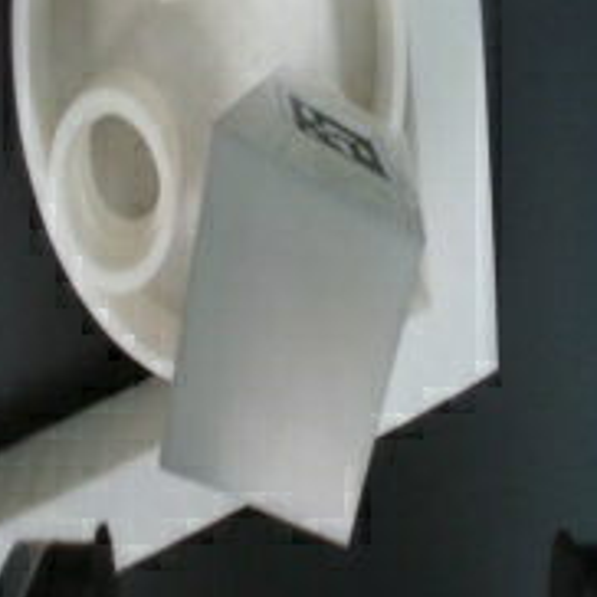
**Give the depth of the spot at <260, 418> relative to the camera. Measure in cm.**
8.7 cm, roughly.

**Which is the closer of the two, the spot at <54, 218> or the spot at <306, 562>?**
The spot at <54, 218> is in front.

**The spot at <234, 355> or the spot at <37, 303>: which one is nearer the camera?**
The spot at <234, 355> is nearer.

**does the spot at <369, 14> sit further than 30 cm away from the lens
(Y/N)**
N.

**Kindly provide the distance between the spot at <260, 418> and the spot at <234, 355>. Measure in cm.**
It comes to 0.8 cm.

